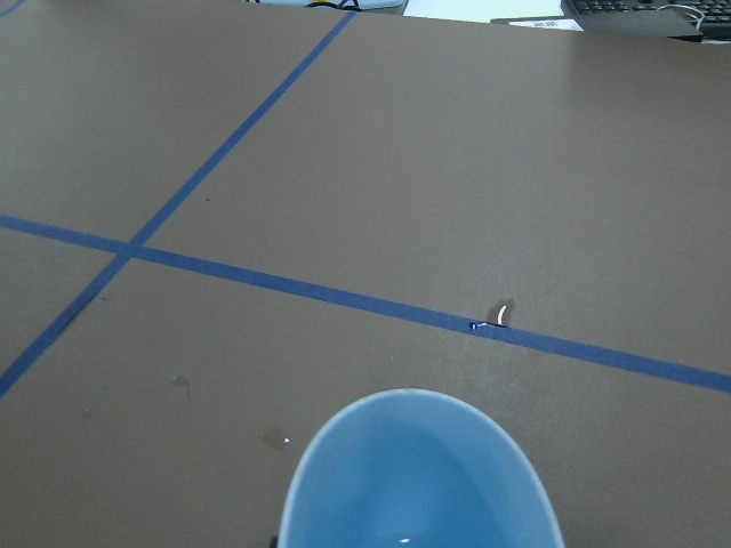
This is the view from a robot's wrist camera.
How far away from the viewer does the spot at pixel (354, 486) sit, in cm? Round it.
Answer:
17 cm
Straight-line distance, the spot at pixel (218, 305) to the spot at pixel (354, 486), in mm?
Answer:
148 mm
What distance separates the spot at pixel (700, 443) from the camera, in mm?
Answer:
222 mm
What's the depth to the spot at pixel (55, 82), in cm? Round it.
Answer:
48 cm
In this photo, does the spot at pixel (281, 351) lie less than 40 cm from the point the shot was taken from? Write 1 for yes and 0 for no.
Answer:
1
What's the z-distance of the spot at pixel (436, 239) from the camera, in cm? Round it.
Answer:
32 cm
